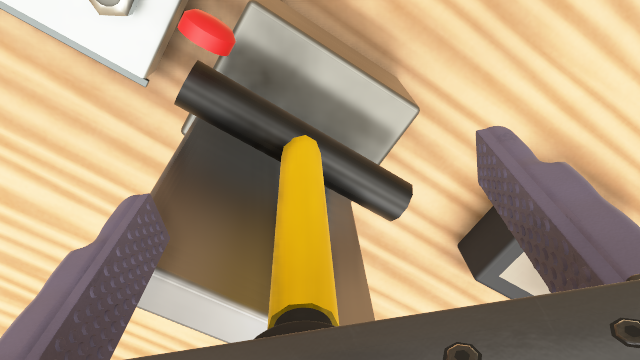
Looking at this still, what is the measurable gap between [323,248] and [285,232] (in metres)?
0.017

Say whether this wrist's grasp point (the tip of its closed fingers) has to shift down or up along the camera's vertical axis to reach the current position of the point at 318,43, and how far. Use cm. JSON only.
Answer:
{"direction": "up", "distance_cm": 8.6}

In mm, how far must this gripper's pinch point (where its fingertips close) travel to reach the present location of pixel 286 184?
49

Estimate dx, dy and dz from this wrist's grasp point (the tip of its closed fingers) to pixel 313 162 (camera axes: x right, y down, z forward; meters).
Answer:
(-0.001, -0.011, 0.067)

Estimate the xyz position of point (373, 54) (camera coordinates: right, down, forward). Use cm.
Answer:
(4.3, -10.0, 35.5)

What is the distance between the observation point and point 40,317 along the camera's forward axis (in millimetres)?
102

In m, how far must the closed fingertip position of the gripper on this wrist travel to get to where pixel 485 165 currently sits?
0.056

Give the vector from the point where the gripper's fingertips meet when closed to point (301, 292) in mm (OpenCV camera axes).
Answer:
(-3, 32, -18)

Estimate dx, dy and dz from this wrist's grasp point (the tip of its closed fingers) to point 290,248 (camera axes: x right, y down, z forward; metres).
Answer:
(-0.008, 0.021, 0.002)

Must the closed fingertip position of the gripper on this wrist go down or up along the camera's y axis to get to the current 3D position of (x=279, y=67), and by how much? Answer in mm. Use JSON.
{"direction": "up", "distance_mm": 73}

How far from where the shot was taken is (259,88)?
0.282 m

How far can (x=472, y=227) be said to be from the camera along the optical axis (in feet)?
1.434

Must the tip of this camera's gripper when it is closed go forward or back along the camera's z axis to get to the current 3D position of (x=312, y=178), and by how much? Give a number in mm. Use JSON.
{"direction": "forward", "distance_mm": 51}

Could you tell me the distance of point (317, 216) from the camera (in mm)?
176

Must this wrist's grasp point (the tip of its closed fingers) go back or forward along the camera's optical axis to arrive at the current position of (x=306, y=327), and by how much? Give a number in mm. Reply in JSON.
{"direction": "back", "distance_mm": 41}

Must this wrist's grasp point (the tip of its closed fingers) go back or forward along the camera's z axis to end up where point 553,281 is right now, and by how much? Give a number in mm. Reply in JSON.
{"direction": "back", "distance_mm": 51}

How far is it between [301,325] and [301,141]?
0.138m

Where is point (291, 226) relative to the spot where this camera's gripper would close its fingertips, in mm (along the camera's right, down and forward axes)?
(-8, 15, 14)

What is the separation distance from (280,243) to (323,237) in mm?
16

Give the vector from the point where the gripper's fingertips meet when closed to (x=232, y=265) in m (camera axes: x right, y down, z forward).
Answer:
(-0.034, 0.033, 0.032)
